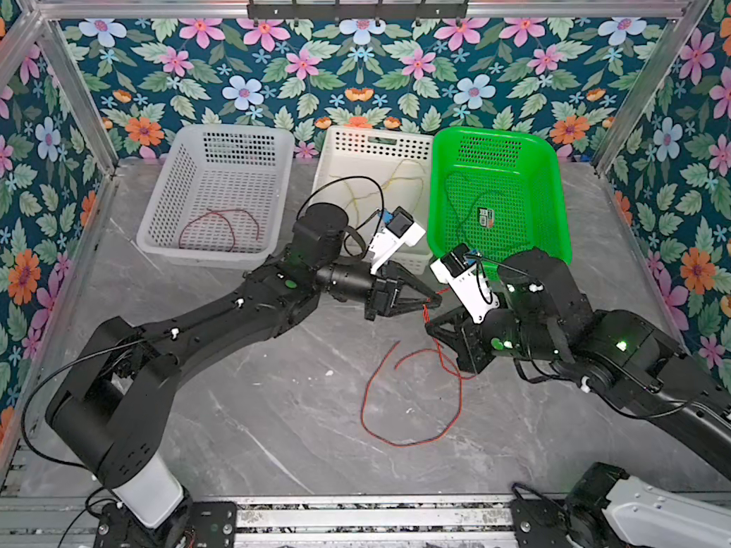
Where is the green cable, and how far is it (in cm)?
(459, 220), 110.5 cm
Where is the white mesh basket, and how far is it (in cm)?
(222, 192), 115.6 cm
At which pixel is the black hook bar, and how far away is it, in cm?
(294, 11), 93.4 cm
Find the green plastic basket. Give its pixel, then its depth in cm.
(500, 193), 115.8 cm
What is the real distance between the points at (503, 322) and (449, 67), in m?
0.633
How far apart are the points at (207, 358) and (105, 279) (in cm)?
60.1
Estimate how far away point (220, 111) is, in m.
1.154
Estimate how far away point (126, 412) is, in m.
0.450
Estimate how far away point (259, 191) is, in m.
1.158
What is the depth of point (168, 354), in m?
0.480
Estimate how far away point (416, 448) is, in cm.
83.2
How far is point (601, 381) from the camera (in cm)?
48.4
